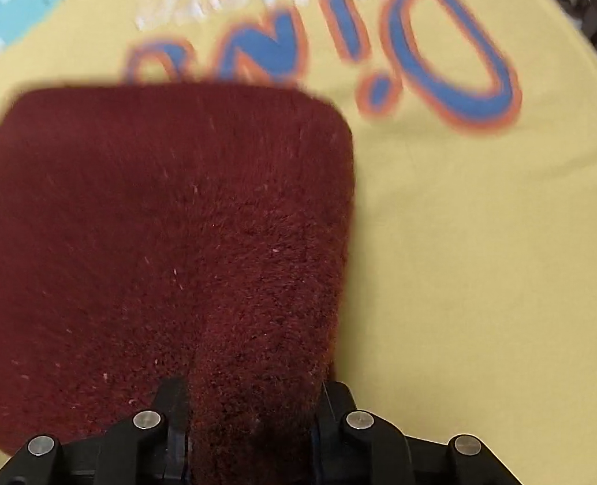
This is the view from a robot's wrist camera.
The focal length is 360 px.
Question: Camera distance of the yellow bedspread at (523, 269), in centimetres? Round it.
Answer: approximately 21 cm

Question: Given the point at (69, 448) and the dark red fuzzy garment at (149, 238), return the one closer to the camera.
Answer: the point at (69, 448)

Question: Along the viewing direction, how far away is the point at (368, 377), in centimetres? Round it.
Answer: approximately 19 cm

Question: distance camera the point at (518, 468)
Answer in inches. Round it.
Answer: approximately 7 in

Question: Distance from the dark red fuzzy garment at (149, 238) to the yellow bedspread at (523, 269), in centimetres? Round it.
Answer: approximately 23 cm

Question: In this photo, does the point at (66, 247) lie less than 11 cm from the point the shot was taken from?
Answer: no

